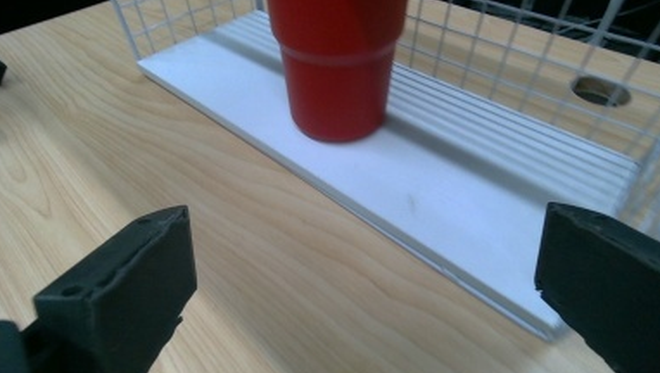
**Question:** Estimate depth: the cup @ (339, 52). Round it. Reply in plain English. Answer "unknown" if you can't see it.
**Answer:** It's about 9 inches away.

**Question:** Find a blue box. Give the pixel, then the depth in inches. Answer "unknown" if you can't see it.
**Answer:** unknown

